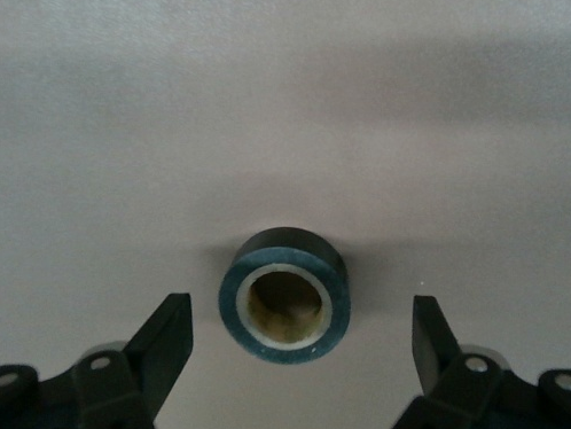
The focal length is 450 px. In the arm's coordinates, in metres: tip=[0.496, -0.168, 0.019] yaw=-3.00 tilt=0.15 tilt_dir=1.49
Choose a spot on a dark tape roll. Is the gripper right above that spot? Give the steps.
Dark tape roll: pixel (283, 294)
Spot straight below the gripper: (306, 294)
Offset right in the image ≈ -0.010 m
Offset up in the image ≈ 0.000 m
Image right, in the arm's axes = (cos(yaw), sin(yaw)) = (cos(-3.00), sin(-3.00)) = (-0.990, -0.141)
Image up, in the arm's axes = (-sin(yaw), cos(yaw)) = (0.141, -0.990)
Move = offset right × image right + offset up × image up = -0.010 × (-0.990, -0.141) + 0.000 × (0.141, -0.990) = (0.010, 0.001) m
Target = tip + move = (0.496, -0.168) + (0.010, 0.001) = (0.506, -0.167) m
Distance to move = √(0.010² + 0.001²) = 0.010 m
Lined up (within 0.02 m)? 0.010 < 0.02, so yes
